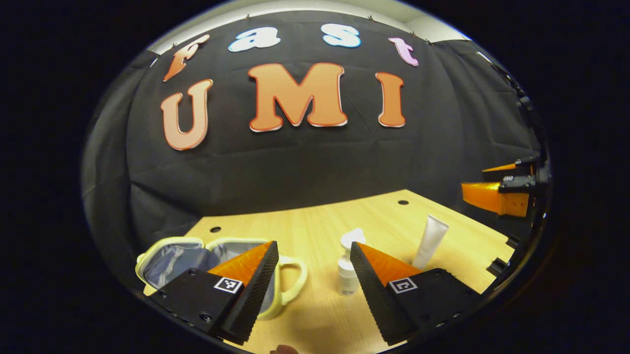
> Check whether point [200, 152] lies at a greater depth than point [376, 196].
No.
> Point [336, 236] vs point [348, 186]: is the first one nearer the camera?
Yes.
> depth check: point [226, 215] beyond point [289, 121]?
Yes.
